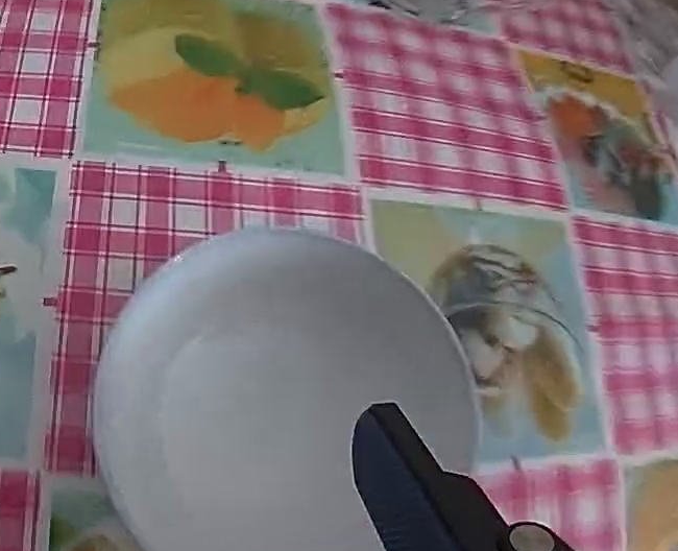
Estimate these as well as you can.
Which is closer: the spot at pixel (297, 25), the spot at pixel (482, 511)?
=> Going with the spot at pixel (482, 511).
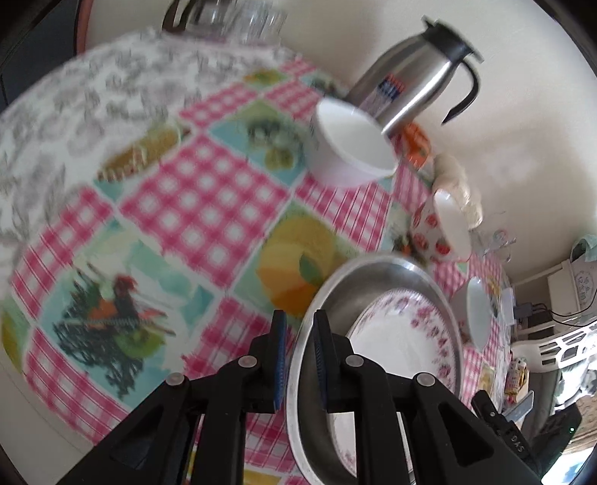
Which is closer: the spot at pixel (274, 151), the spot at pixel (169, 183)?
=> Going with the spot at pixel (169, 183).
